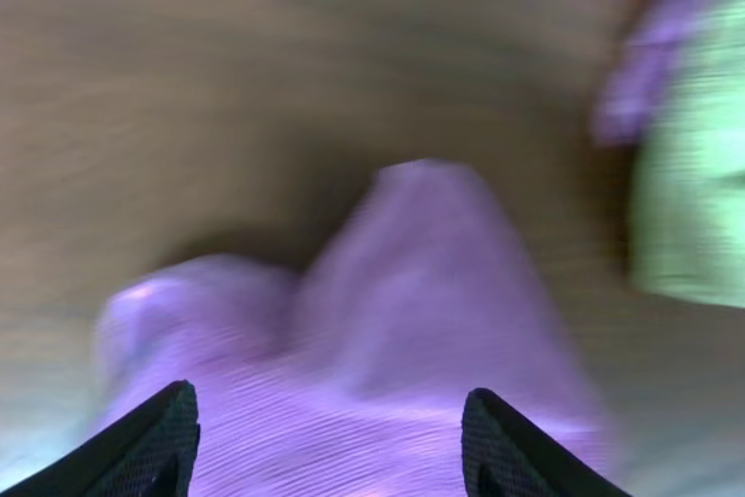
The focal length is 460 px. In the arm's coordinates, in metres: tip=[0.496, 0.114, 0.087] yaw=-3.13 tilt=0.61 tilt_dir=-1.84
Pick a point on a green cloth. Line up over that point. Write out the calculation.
Green cloth: at (710, 193)
Going straight down, the gripper lands at: (289, 378)
Gap right in the image ≈ 0.177 m
Gap up in the image ≈ 0.075 m
Image right, in the arm's axes = (cos(yaw), sin(yaw)) = (cos(-3.13), sin(-3.13)) = (-1.000, -0.012)
Image up, in the arm's axes = (-sin(yaw), cos(yaw)) = (0.012, -1.000)
Move = gap right × image right + gap up × image up = 0.177 × (-1.000, -0.012) + 0.075 × (0.012, -1.000) = (-0.176, -0.077) m
Goal = tip + move = (0.496, 0.114) + (-0.176, -0.077) = (0.320, 0.037) m
Length of the move = √((-0.176)² + (-0.077)²) = 0.192 m
Lined up already (within 0.02 m)? 0.192 ≥ 0.02, so no
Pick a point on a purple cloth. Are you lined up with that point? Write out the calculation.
Purple cloth: at (632, 105)
Going straight down, the gripper lands at: (289, 378)
Gap right in the image ≈ 0.162 m
Gap up in the image ≈ 0.124 m
Image right, in the arm's axes = (cos(yaw), sin(yaw)) = (cos(-3.13), sin(-3.13)) = (-1.000, -0.012)
Image up, in the arm's axes = (-sin(yaw), cos(yaw)) = (0.012, -1.000)
Move = gap right × image right + gap up × image up = 0.162 × (-1.000, -0.012) + 0.124 × (0.012, -1.000) = (-0.161, -0.126) m
Goal = tip + move = (0.496, 0.114) + (-0.161, -0.126) = (0.335, -0.012) m
Length of the move = √((-0.161)² + (-0.126)²) = 0.204 m
Lined up (within 0.02 m)? 0.204 ≥ 0.02, so no
